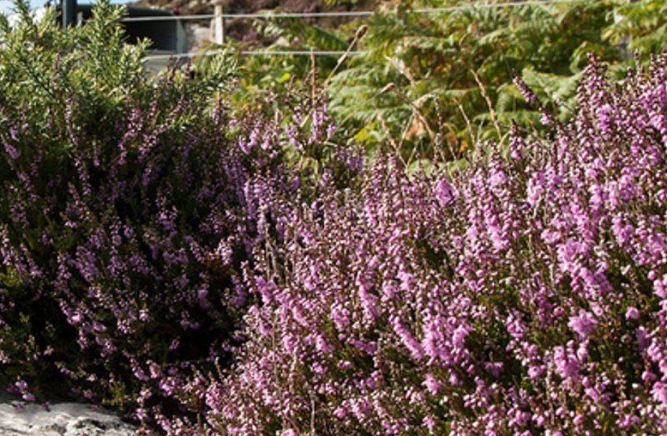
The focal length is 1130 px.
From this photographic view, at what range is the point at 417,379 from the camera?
8.19 feet

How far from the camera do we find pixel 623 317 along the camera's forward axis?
7.24 ft

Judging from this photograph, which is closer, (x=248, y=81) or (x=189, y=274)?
(x=189, y=274)

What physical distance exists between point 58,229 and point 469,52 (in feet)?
11.0

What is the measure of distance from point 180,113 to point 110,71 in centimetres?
33

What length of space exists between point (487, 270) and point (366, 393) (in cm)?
37

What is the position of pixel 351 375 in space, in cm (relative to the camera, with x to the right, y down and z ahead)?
(4, 37, 274)

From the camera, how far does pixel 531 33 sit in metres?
6.47

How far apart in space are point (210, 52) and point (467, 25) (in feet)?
5.09

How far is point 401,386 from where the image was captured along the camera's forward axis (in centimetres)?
247

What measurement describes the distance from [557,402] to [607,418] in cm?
9

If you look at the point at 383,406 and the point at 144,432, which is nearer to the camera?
the point at 383,406

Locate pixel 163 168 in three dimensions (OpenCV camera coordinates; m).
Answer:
(-0.65, -0.19, 4.27)

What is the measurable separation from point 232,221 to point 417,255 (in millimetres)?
1213

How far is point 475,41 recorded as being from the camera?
6608 millimetres

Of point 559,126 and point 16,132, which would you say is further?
point 16,132

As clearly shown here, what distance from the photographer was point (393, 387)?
2480 mm

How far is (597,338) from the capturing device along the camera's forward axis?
2189mm

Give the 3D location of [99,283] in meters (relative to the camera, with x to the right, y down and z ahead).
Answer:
(-0.76, 0.21, 3.64)

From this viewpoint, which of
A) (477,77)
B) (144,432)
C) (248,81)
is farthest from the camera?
(248,81)

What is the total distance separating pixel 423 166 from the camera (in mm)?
4195

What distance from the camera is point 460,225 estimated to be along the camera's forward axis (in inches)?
113

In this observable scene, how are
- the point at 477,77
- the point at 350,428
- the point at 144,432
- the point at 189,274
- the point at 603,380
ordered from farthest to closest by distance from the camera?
1. the point at 477,77
2. the point at 189,274
3. the point at 144,432
4. the point at 350,428
5. the point at 603,380
